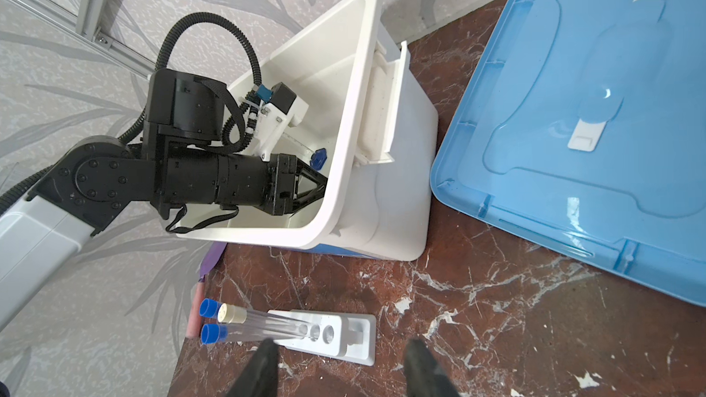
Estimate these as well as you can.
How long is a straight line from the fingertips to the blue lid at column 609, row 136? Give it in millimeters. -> About 287 mm
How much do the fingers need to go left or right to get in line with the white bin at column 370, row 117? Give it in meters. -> Right 0.03 m
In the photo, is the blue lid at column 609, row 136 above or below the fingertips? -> Above
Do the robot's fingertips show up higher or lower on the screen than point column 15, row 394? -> Higher
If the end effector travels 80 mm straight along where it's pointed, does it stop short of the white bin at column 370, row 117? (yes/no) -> Yes
